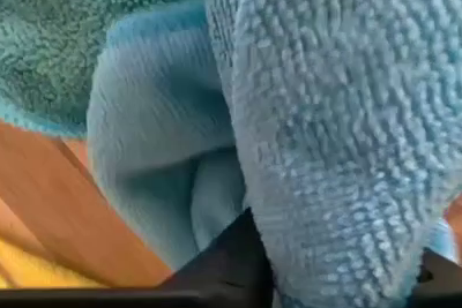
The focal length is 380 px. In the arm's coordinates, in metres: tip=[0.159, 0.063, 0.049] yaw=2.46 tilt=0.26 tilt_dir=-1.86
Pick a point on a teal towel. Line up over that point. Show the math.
Teal towel: at (368, 135)
Spot straight below the gripper: (306, 210)
Error right in the image ≈ 0.010 m
Error up in the image ≈ 0.026 m
Image right, in the arm's axes = (cos(yaw), sin(yaw)) = (cos(2.46), sin(2.46)) = (-0.777, 0.630)
Image up, in the arm's axes = (-sin(yaw), cos(yaw)) = (-0.630, -0.777)
Move = error right * image right + error up * image up = 0.010 * (-0.777, 0.630) + 0.026 * (-0.630, -0.777) = (-0.024, -0.014) m
Goal = tip + move = (0.159, 0.063) + (-0.024, -0.014) = (0.135, 0.049) m
Distance to move = sqrt((-0.024)^2 + (-0.014)^2) = 0.028 m
Lined up already (within 0.02 m)? 0.028 >= 0.02, so no
